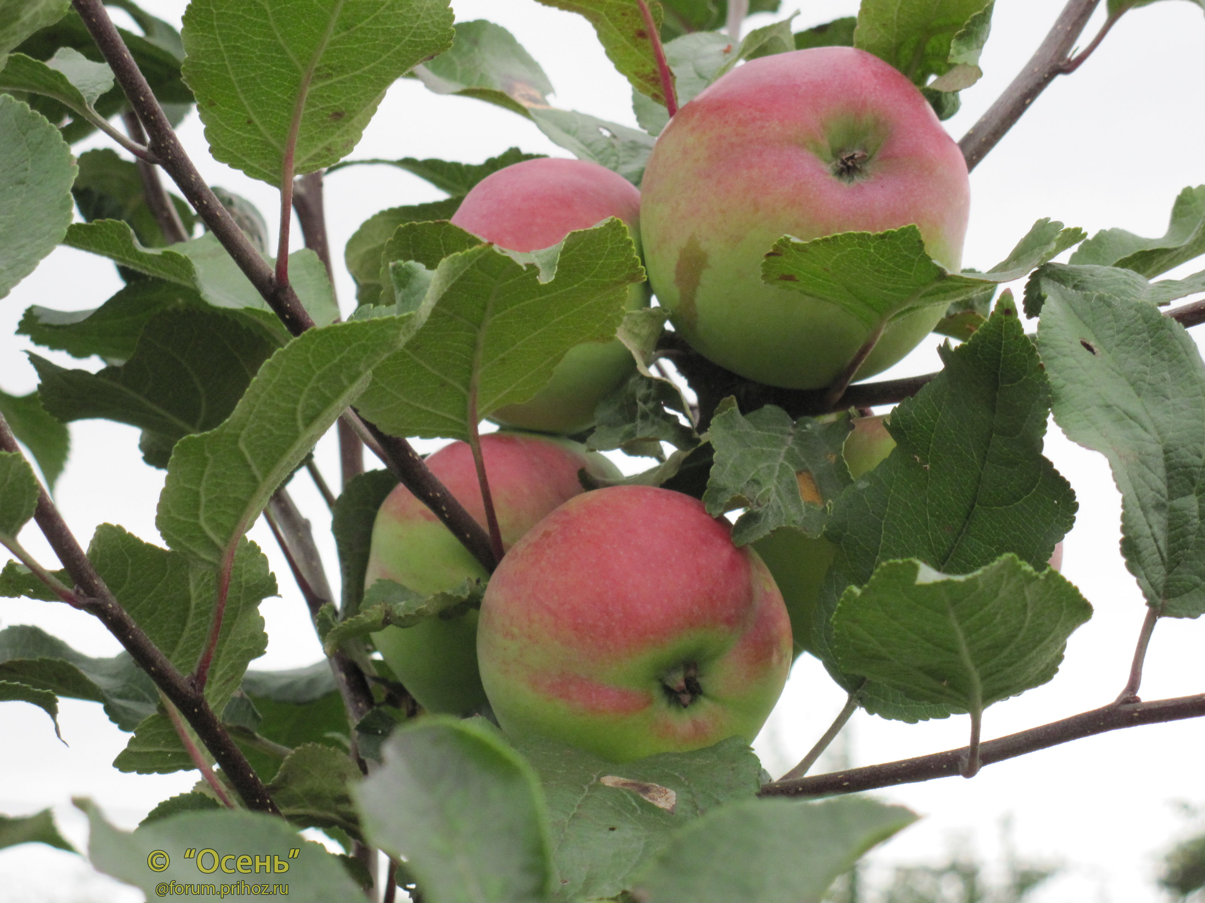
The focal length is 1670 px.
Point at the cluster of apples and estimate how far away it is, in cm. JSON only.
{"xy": [631, 553], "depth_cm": 36.6}
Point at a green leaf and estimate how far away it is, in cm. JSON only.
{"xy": [955, 483], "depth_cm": 35.6}
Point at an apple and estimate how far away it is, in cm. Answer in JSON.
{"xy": [802, 191], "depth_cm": 37.8}
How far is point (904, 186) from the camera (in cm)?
38.3
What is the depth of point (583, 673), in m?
0.363
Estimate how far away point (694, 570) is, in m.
0.367
